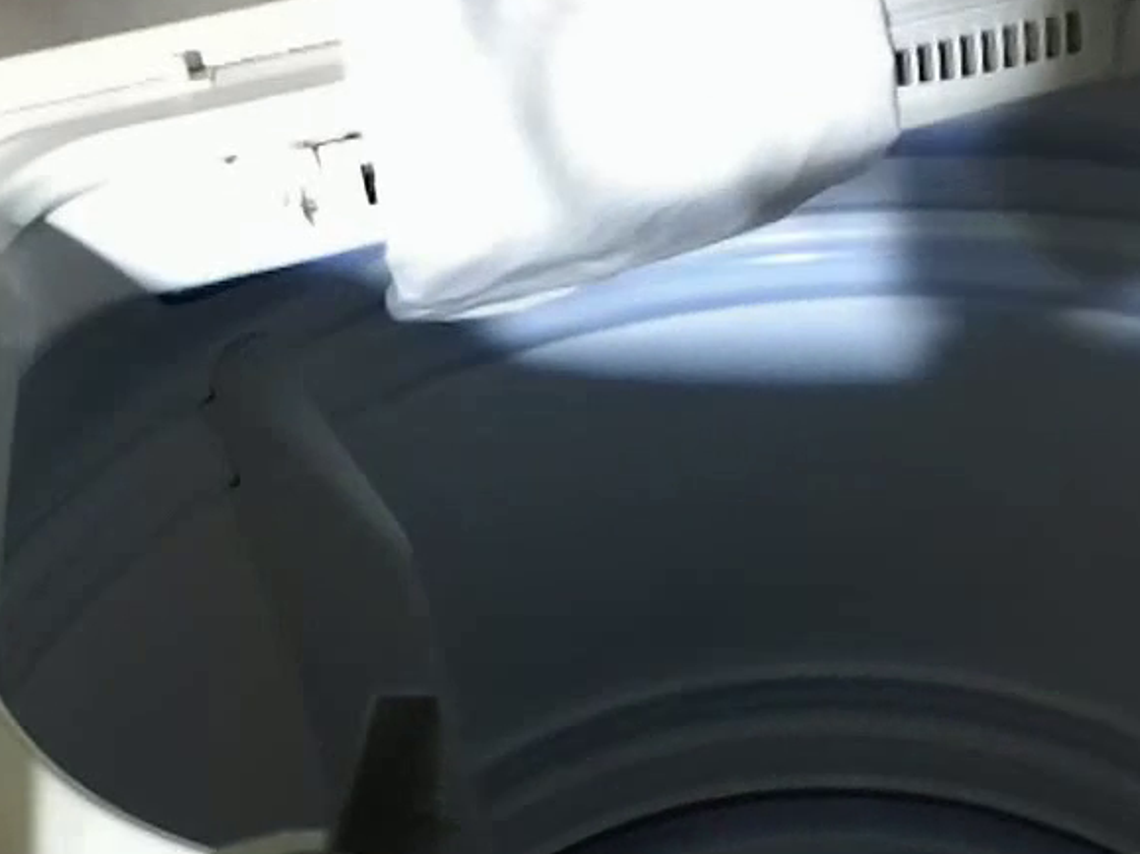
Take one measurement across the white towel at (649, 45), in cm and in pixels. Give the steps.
Real size ≈ 19.8 cm
Edges: (348, 94), (885, 7)
Size in pixels = √((885 - 348)² + (94 - 7)²) = 544 px
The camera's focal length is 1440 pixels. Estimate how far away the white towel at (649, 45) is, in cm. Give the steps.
Depth = focal length × real size / size in pixels = 1440 × 19.8 / 544 = 52.4 cm
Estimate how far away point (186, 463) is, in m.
0.715
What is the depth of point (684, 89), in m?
0.532
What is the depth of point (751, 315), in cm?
78.6
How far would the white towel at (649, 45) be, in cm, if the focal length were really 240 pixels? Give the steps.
Depth = focal length × real size / size in pixels = 240 × 19.8 / 544 = 8.7 cm
